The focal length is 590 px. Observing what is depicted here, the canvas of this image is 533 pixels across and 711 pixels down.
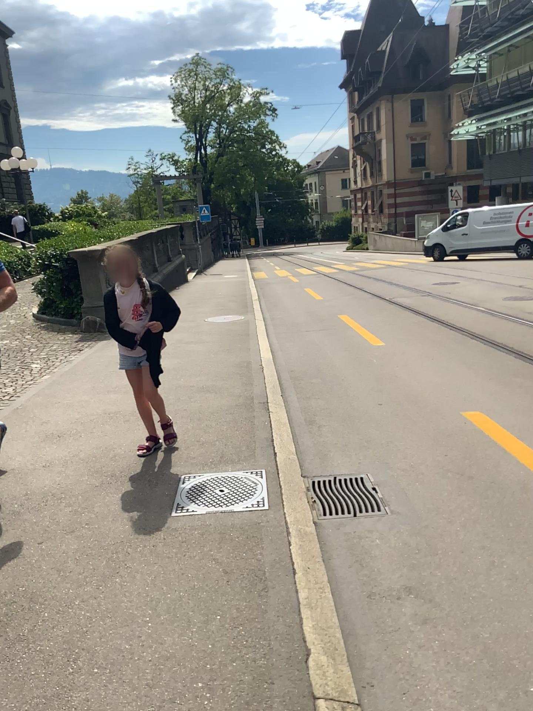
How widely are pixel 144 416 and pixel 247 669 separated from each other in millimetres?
2156

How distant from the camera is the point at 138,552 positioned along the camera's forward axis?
2.72m

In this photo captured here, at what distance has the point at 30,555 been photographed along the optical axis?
2.76 m

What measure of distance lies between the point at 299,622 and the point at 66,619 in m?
0.90

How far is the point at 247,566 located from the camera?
2.57 metres

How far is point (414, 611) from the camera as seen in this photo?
232 centimetres

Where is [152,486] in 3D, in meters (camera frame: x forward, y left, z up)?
(3.41, 0.65, -0.80)

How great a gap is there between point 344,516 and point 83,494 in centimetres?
149

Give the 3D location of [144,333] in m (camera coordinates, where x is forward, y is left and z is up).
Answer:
(3.79, 0.78, 0.09)

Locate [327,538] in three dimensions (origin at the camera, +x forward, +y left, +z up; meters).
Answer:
(2.88, -0.30, -0.93)

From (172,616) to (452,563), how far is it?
1244mm

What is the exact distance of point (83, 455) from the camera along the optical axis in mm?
4012

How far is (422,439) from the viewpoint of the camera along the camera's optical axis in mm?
4109

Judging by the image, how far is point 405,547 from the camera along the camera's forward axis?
2779mm

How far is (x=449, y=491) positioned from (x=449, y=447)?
0.69 meters

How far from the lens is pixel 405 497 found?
3.29 m

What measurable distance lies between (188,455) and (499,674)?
7.98ft

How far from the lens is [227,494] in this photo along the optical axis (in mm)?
3287
